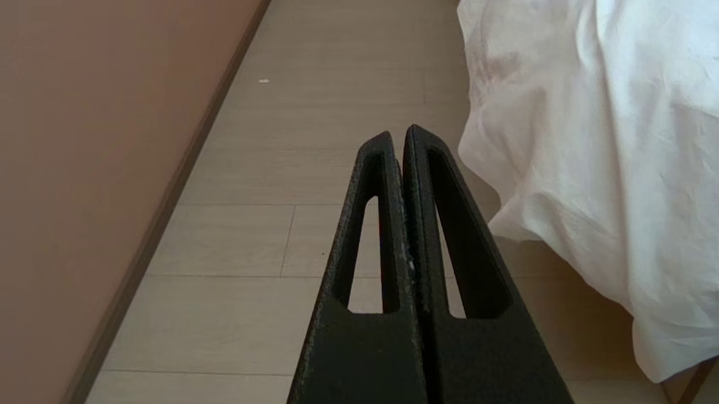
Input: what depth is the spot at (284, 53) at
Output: 1751mm
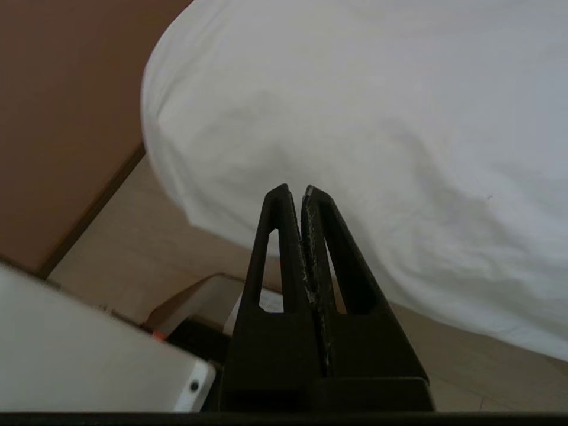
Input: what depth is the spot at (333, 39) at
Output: 406mm
